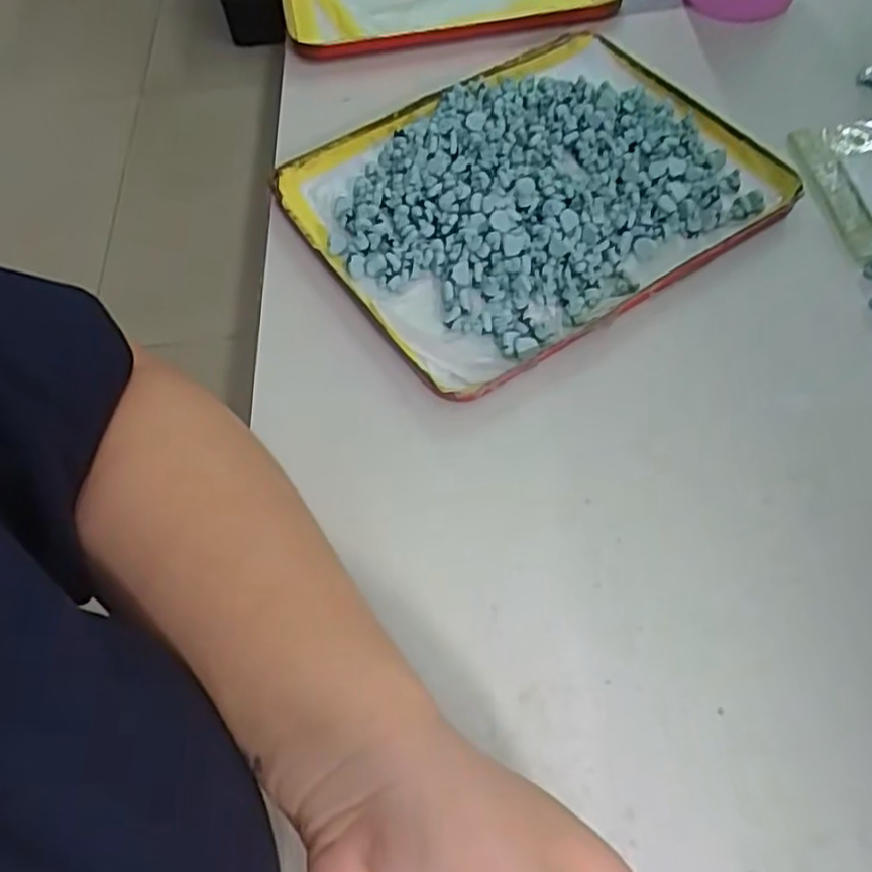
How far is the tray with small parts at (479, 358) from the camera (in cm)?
41.9
